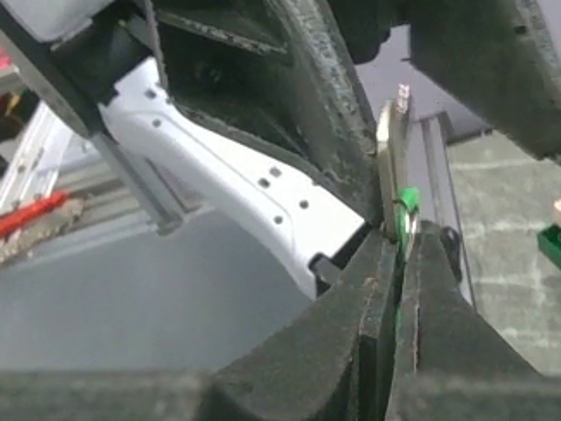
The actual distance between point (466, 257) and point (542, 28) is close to 484 millimetres.
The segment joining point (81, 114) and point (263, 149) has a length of 380 millimetres.
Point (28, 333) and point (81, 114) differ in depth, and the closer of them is point (81, 114).
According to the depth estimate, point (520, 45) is 148 millimetres from the camera.
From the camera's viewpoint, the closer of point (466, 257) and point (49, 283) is point (466, 257).
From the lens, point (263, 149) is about 178 millimetres away.
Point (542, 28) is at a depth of 149 millimetres.
